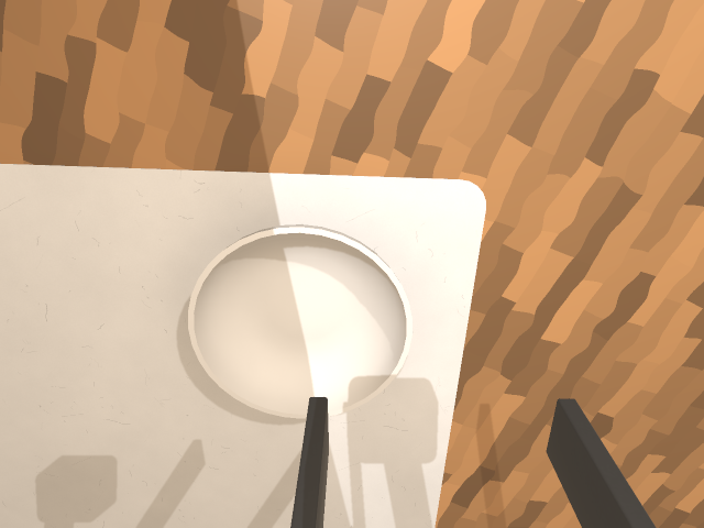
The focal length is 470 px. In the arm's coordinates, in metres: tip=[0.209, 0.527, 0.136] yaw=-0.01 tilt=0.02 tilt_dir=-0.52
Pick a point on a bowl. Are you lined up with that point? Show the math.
Bowl: at (299, 320)
Where the gripper would land: (394, 238)
Offset right in the picture ≈ -0.054 m
Offset up in the picture ≈ -0.050 m
Picture right, in the arm's axes = (cos(yaw), sin(yaw)) = (cos(-0.01), sin(-0.01)) = (1.000, -0.010)
Picture up, in the arm's axes = (-sin(yaw), cos(yaw)) = (0.010, 1.000)
Move = offset right × picture right + offset up × picture up = -0.054 × (1.000, -0.010) + (-0.050) × (0.010, 1.000) = (-0.054, -0.049) m
New position = tip + move = (0.209, 0.527) + (-0.054, -0.049) = (0.155, 0.478) m
Length of the move = √((-0.054)² + (-0.049)²) = 0.073 m
Lined up (within 0.02 m)? 0.073 ≥ 0.02, so no
